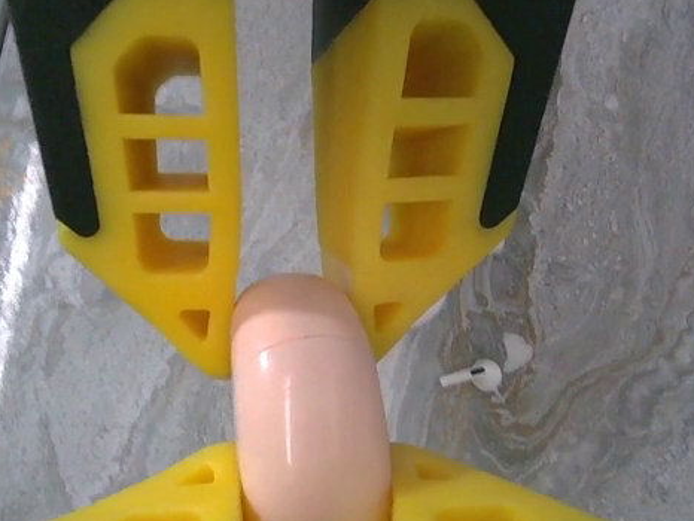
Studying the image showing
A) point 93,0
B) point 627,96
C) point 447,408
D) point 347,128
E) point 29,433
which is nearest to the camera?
point 93,0

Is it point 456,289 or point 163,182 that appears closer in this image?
point 163,182

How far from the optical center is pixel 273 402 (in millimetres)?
72

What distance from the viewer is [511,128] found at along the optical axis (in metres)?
0.083

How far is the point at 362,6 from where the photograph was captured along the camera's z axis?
0.260 feet

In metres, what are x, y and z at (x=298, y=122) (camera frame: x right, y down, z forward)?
(-0.028, -0.078, 0.328)

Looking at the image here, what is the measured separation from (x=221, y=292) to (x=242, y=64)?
0.272 m

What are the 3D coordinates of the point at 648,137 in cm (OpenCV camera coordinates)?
(19.3, -7.9, 38.2)

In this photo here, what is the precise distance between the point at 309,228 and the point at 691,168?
10.01 inches

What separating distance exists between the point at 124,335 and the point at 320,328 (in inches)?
8.99

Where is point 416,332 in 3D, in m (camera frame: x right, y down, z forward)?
(0.037, 0.039, 0.314)

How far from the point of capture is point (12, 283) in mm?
272

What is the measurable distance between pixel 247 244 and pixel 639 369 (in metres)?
0.232

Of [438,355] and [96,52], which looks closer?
[96,52]

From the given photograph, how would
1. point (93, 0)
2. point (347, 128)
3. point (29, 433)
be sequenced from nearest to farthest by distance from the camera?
point (93, 0) → point (347, 128) → point (29, 433)

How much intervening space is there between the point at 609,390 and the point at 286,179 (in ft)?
0.703

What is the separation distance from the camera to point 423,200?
0.086 meters

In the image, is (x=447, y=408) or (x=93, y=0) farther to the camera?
(x=447, y=408)

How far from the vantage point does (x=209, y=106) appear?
0.240 ft

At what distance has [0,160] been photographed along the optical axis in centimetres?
28.5

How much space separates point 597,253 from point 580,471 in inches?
4.87

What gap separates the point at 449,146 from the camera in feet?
0.281

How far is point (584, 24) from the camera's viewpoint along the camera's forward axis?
0.393 meters
